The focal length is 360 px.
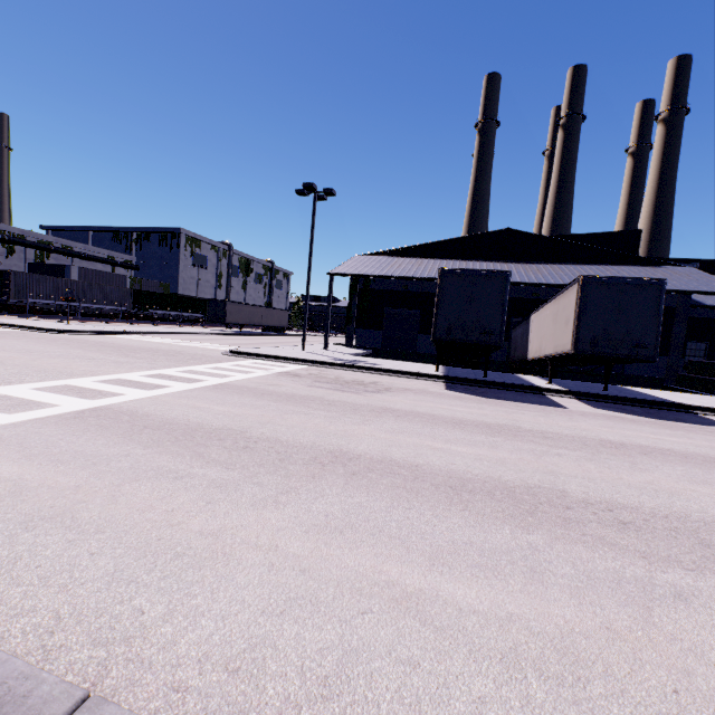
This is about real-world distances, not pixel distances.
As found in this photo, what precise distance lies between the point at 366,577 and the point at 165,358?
1492cm

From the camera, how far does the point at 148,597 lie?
246 cm

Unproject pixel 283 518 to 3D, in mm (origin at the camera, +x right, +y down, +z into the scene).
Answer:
(-746, 1622, 3592)

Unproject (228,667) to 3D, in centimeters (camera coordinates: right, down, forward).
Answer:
(-73, 175, 202)

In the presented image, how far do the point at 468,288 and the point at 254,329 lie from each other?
53821 mm

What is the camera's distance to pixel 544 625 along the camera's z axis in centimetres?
253

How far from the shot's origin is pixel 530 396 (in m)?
13.8

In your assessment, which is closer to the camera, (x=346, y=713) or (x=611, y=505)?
(x=346, y=713)

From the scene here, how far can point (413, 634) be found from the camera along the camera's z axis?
2.36 m

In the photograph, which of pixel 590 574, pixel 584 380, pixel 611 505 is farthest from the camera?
pixel 584 380

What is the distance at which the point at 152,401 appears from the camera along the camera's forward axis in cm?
773

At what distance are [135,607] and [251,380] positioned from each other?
947 centimetres

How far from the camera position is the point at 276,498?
399cm

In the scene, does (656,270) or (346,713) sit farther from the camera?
(656,270)

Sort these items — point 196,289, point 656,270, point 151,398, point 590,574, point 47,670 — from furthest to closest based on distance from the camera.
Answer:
point 196,289, point 656,270, point 151,398, point 590,574, point 47,670

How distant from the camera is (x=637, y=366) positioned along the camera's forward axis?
2567cm

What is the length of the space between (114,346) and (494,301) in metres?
17.7

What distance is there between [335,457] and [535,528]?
9.06 feet

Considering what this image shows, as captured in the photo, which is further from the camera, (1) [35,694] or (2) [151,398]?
(2) [151,398]

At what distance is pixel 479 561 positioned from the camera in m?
3.20

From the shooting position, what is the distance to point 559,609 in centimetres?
270

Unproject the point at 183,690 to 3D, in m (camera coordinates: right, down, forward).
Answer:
(-0.91, 1.74, 1.87)

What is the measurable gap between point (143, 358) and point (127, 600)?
558 inches
